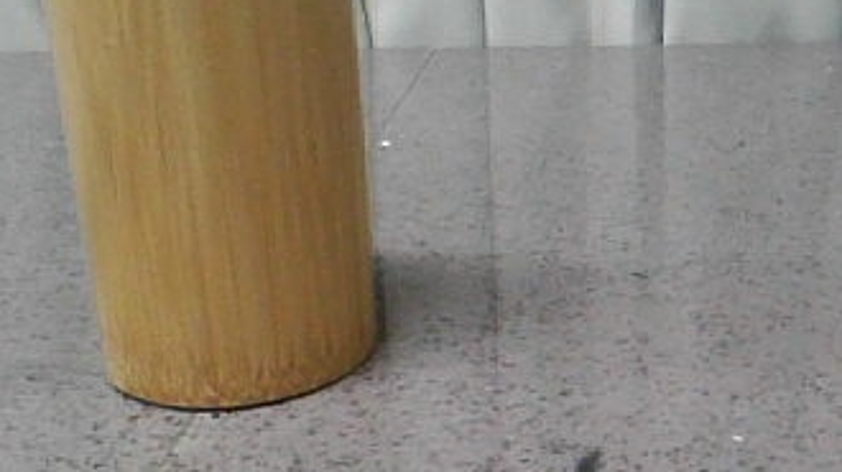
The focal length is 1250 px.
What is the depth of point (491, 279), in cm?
43.2
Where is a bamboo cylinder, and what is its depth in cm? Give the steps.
Pixel: (213, 144)
Edge pixels: (73, 168), (369, 129)
Size in the image = sqrt((369 - 73)^2 + (168 - 129)^2) = 299 px
Physical size: about 8.0 cm
Depth = focal length * physical size / size in the image = 1250 * 8.0 / 299 = 33.4 cm
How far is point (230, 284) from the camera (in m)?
0.337
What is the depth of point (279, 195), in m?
0.334
